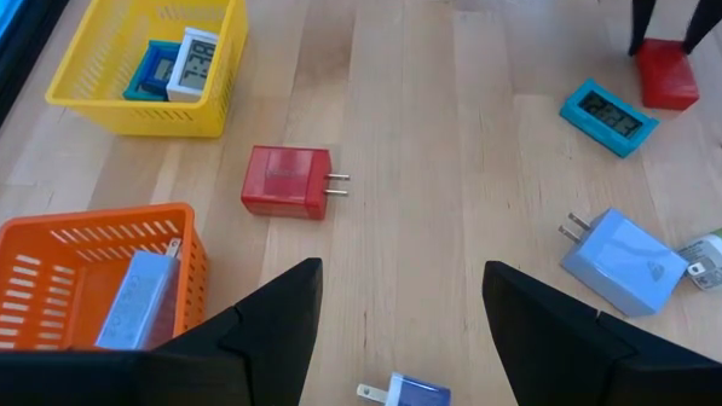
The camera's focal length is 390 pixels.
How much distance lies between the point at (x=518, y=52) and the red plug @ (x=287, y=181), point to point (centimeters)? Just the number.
24.0

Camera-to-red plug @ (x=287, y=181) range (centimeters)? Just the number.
27.1

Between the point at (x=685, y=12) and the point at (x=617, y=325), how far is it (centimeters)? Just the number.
44.6

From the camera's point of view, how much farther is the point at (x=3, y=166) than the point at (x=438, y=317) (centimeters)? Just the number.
5.9

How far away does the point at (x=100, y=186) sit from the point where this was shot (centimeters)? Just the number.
30.3

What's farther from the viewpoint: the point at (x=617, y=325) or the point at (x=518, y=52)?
point at (x=518, y=52)

